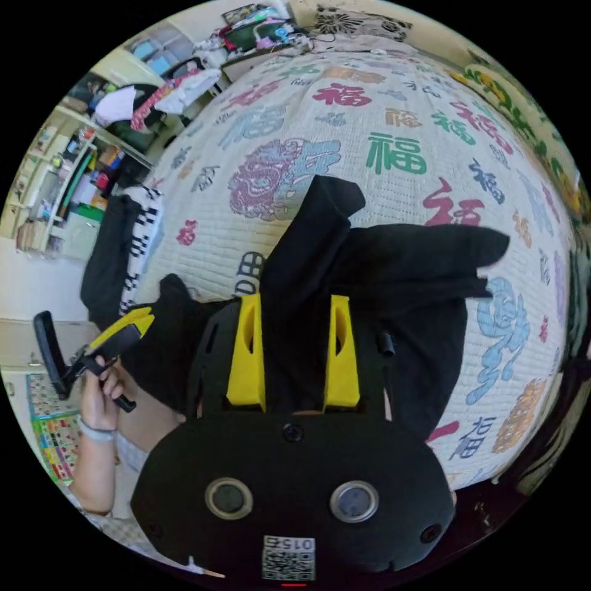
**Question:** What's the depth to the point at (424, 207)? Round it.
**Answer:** 18cm

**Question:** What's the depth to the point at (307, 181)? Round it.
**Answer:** 22cm

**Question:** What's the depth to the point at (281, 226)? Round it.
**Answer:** 22cm

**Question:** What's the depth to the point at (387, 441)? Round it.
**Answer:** 4cm

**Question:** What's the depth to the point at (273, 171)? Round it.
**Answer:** 24cm

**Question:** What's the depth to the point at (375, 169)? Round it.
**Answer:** 20cm

